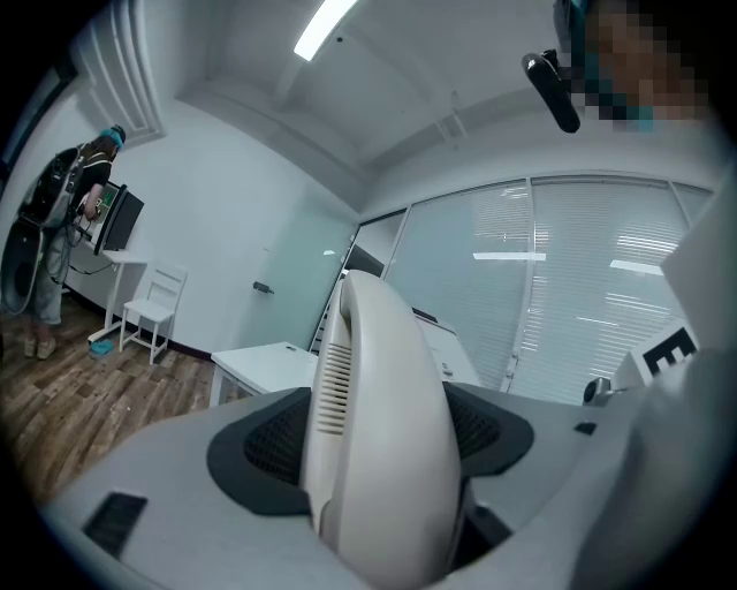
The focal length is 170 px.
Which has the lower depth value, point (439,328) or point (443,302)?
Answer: point (439,328)
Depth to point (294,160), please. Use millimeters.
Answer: ~1732 mm
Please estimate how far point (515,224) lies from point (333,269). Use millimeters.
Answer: ~1924 mm
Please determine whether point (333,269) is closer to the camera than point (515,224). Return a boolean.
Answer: false
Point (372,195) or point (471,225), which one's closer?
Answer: point (471,225)
